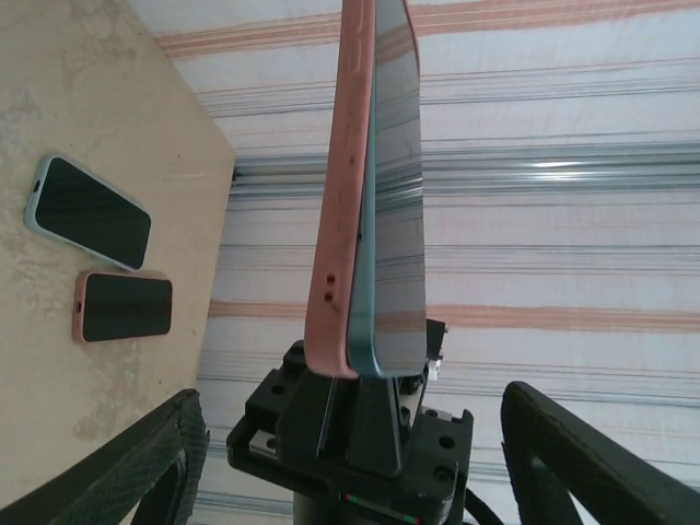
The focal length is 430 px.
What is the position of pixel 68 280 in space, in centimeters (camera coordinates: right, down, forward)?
(-26.9, 2.0, 41.0)

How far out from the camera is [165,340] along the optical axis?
0.565m

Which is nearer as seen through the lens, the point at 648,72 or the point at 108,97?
the point at 108,97

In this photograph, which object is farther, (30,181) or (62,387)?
(62,387)

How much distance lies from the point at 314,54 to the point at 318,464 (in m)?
0.517

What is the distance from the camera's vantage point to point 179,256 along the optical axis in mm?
598

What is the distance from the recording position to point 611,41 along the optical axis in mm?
496

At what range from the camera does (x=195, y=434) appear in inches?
3.55

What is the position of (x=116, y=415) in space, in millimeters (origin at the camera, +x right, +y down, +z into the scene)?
(-258, 175, 475)

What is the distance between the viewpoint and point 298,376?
0.208 m

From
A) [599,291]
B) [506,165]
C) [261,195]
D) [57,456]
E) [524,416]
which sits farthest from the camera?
[261,195]

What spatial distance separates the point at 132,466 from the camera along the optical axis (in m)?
0.069

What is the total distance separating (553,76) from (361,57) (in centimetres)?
54.7

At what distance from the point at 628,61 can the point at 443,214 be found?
0.329 meters

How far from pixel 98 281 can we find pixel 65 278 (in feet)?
0.111

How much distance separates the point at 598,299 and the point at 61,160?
72.2 cm

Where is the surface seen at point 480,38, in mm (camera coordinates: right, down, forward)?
(162, -264, 506)

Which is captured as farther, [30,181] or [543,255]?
[543,255]

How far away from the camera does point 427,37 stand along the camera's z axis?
0.512 m

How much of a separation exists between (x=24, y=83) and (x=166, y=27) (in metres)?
0.214

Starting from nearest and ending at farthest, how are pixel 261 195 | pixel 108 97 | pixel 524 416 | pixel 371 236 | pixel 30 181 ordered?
pixel 524 416 → pixel 371 236 → pixel 30 181 → pixel 108 97 → pixel 261 195

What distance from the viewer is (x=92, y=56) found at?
0.436 meters

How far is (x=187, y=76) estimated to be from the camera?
598 mm
